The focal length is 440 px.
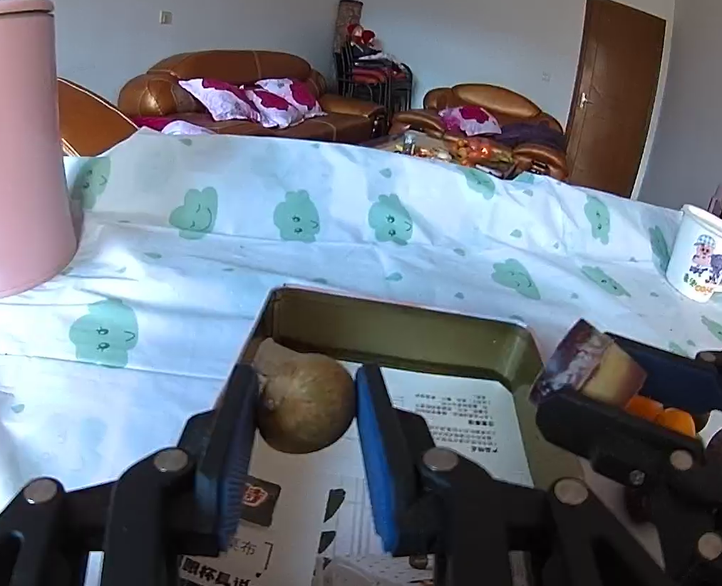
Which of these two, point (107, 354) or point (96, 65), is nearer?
point (107, 354)

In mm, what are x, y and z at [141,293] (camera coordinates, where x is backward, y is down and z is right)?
(-270, 2, -149)

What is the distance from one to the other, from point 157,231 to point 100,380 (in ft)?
0.602

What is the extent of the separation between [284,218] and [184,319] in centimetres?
17.3

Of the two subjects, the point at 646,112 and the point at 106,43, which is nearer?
the point at 106,43

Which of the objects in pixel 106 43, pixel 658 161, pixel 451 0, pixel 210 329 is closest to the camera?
pixel 210 329

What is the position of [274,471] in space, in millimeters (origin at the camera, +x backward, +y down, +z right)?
(-183, 81, -37)

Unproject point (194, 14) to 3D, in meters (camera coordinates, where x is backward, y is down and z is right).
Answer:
(-2.458, -1.973, -1.124)

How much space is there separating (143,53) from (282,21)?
1610mm

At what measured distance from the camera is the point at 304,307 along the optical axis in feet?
0.803

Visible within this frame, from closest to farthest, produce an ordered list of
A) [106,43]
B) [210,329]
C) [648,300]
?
[210,329], [648,300], [106,43]

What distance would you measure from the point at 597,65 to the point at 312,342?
15.112 feet

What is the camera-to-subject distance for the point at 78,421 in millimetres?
176

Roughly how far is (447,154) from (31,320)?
2.214m

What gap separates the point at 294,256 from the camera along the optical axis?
1.204 feet

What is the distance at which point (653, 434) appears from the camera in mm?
93

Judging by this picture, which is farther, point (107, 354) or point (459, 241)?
point (459, 241)

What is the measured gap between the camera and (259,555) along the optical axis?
14.5cm

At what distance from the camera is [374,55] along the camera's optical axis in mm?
3899

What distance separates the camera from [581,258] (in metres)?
0.472

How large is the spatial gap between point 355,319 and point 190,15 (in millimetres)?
3144

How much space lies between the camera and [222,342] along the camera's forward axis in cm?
25.4

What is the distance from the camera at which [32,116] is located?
225 millimetres
